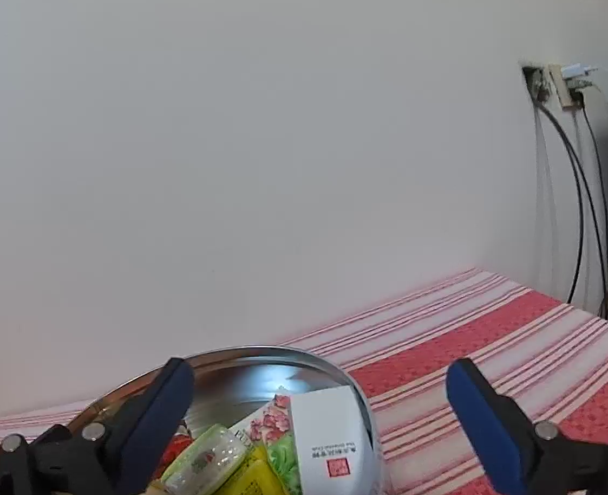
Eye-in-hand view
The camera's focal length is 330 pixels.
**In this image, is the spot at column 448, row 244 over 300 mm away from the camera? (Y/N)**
Y

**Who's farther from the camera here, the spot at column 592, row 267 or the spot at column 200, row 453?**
The spot at column 592, row 267

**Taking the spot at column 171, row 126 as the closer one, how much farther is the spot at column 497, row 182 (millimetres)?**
About 88 mm

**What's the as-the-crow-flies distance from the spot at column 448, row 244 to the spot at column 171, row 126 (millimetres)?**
About 409 mm

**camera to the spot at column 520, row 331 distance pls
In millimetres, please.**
About 280 mm

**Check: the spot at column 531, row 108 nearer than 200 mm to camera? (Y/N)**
N

